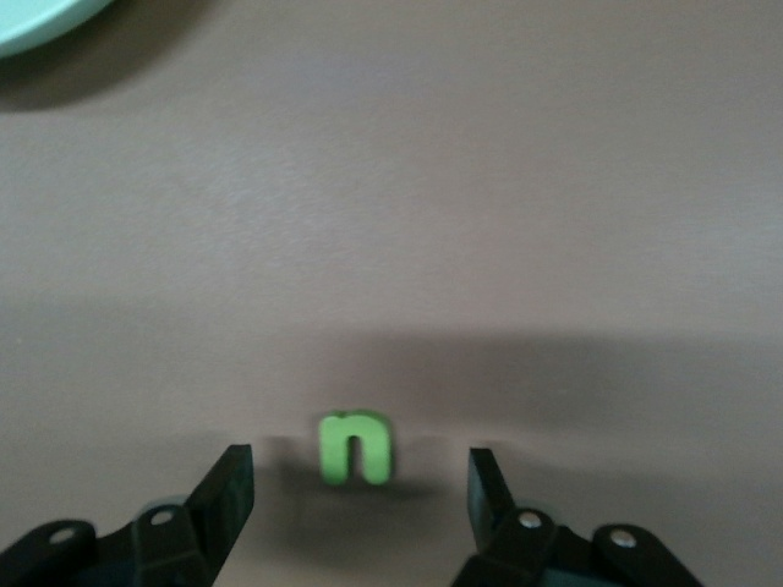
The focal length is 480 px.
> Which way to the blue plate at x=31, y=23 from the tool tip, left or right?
Left.
